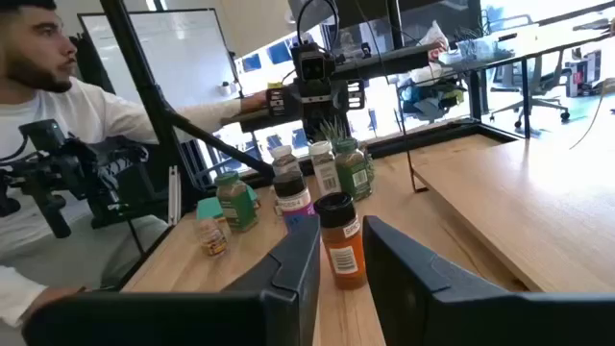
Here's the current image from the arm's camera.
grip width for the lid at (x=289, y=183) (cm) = 4.2
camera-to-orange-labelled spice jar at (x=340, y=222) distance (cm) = 32.4
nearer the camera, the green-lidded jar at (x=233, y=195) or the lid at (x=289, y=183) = lid
